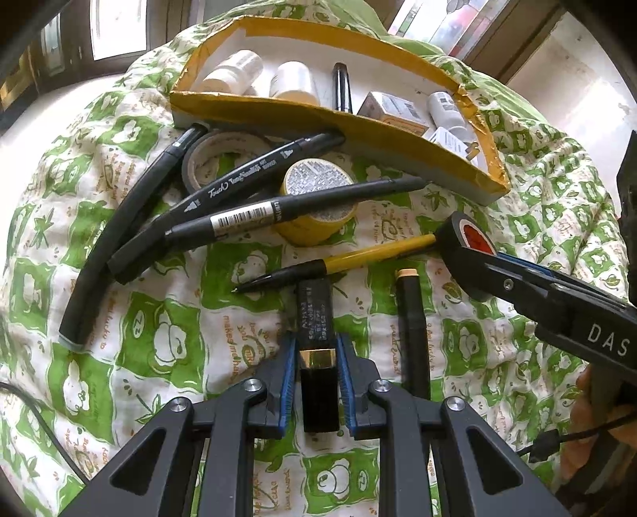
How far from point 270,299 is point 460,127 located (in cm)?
24.6

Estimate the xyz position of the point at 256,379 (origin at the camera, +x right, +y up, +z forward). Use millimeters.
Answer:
(-21, -38, 81)

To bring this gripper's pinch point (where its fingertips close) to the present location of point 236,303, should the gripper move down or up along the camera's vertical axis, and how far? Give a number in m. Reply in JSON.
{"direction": "up", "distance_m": 0.021}

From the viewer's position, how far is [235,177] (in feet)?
0.333

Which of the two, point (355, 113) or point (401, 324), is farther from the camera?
point (355, 113)

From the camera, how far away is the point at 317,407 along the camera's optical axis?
3.92 inches

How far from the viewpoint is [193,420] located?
0.062 metres

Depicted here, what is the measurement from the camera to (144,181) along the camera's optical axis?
95mm

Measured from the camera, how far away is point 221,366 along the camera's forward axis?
0.094m

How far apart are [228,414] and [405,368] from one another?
100mm

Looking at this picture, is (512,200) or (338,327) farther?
(512,200)

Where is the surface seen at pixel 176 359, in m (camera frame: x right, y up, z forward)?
(-0.059, -0.037, 0.088)

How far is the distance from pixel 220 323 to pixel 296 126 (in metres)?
0.123

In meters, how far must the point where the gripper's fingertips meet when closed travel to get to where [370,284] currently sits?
0.044

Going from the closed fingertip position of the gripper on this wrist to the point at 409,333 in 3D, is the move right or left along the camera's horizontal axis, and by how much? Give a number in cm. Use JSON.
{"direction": "right", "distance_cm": 5.2}

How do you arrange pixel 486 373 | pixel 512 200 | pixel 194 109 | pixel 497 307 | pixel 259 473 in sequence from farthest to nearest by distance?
1. pixel 512 200
2. pixel 497 307
3. pixel 486 373
4. pixel 194 109
5. pixel 259 473

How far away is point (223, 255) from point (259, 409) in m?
0.076

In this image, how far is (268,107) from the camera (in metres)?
0.118

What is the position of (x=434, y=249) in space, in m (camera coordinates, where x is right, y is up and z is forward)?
(0.082, 0.017, 0.154)

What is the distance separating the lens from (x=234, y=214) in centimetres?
8.7

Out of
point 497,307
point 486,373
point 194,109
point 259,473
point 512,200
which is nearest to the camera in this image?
point 259,473

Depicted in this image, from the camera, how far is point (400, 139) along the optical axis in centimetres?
13.7

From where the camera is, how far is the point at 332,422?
0.323 feet

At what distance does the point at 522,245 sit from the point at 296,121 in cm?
24.7

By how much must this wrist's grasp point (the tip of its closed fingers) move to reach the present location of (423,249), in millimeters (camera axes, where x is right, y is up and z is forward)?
(71, 51, 18)

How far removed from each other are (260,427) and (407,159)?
0.597 feet
